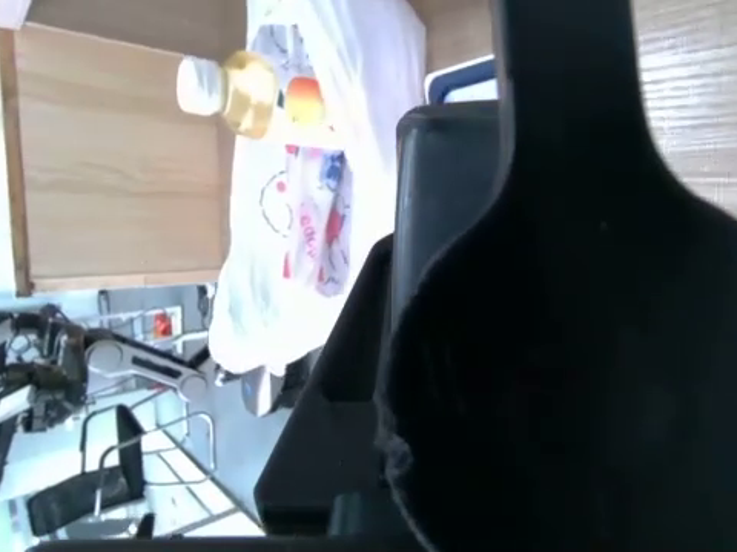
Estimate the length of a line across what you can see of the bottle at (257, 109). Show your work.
Actual size ~ 5.7 cm
Edge pixels: (249, 137), (272, 67)
Size in pixels = sqrt((272 - 249)**2 + (137 - 67)**2) = 74 px
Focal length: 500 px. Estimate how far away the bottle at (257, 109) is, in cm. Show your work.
Distance from the camera = focal length * actual size / size in pixels = 500 * 5.7 / 74 = 38.5 cm
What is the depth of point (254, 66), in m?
0.378
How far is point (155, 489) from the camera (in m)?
3.098
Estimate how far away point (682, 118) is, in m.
0.294
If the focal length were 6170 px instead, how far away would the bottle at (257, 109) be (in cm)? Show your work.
Distance from the camera = focal length * actual size / size in pixels = 6170 * 5.7 / 74 = 475.3 cm
